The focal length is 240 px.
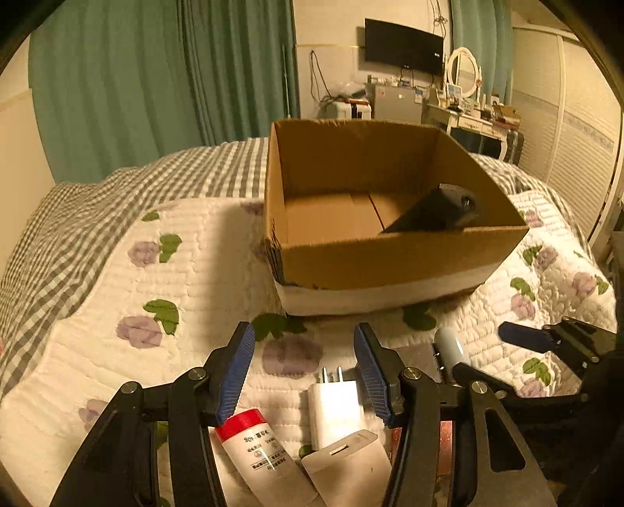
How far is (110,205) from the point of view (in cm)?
30.6

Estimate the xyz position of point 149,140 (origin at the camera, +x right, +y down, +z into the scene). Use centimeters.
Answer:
(-91.6, -75.2, 107.8)

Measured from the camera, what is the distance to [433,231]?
0.404 ft

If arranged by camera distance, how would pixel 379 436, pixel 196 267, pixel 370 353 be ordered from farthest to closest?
pixel 196 267, pixel 379 436, pixel 370 353

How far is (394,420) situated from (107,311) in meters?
0.251

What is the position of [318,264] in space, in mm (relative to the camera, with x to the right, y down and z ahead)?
(9, -1, 132)

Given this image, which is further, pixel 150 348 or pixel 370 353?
pixel 150 348

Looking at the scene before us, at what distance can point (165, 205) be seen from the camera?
29.4 centimetres

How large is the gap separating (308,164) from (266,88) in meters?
1.973

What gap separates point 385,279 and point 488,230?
84 millimetres

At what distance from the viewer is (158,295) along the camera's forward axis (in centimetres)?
21.0

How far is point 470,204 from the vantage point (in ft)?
0.348

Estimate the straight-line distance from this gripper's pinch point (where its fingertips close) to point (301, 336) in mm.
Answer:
77

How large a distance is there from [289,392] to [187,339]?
0.098 metres

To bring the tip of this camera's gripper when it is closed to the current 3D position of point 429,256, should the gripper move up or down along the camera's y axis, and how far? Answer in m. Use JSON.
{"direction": "up", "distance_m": 0.041}

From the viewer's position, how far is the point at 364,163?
27.9cm

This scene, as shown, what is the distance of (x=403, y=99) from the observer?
1.337 m

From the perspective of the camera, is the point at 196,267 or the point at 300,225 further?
the point at 300,225

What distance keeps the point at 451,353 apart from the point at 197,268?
0.825 feet

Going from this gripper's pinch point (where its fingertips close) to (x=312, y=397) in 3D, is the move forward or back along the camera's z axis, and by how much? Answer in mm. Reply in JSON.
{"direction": "forward", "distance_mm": 25}

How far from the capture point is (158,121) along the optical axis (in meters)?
1.121

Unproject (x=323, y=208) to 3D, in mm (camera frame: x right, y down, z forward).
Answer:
(26, -73, 296)

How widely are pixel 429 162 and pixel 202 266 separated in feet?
1.045

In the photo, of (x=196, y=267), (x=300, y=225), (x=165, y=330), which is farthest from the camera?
(x=300, y=225)

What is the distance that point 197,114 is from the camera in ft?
5.433

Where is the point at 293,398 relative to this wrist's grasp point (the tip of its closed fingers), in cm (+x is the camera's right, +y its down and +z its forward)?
(-0.7, 6.7, 3.4)

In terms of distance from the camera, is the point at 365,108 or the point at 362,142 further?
the point at 365,108
